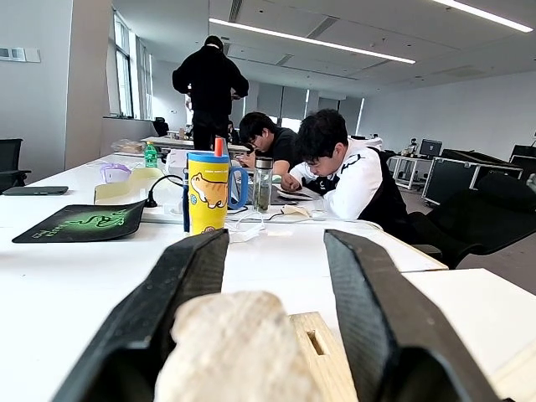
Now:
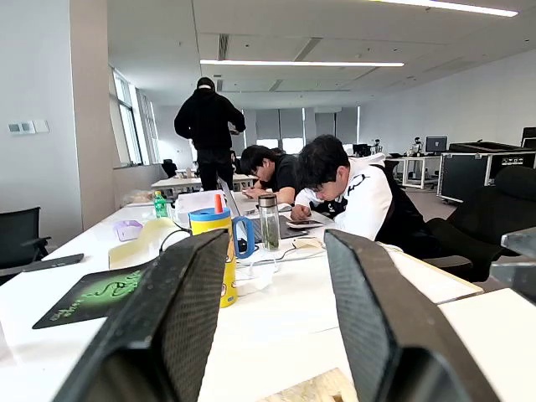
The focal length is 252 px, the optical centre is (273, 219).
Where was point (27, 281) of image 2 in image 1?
[7, 203]
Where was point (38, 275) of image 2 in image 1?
[19, 200]
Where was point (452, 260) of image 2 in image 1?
[425, 248]
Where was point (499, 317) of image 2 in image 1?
[460, 287]
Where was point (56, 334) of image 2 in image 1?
[37, 249]
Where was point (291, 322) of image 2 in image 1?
[272, 268]
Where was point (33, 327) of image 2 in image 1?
[12, 241]
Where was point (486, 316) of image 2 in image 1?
[448, 284]
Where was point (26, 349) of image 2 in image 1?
[5, 258]
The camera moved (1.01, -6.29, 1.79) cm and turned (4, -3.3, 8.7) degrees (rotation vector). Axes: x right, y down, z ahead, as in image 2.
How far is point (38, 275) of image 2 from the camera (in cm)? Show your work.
In image 1: (19, 200)
Lens distortion: small
With the camera's turn undone = (19, 200) rotated by (-4, 3.3, -8.7) degrees = (47, 254)
Shift in y = 254 - 275 = -21 px
Pixels from centre = 254 - 219 = 35 px
Depth = (focal length * move down - pixels from centre * move ahead) / shift = (252 * (-6.29) - 35 * 1.79) / (-21) = (-1585.08 - 62.65) / (-21) = -1647.73 / (-21) = 78.5 cm
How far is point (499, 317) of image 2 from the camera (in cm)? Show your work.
In image 1: (460, 287)
Lens distortion: small
With the camera's turn undone = (460, 287) rotated by (-4, 3.3, -8.7) degrees = (497, 277)
Shift in y = 277 - 317 = -40 px
Pixels from centre = 277 - 219 = 58 px
Depth = (focal length * move down - pixels from centre * move ahead) / shift = (252 * (-6.29) - 58 * 1.79) / (-40) = (-1585.08 - 103.82) / (-40) = -1688.9 / (-40) = 42.2 cm
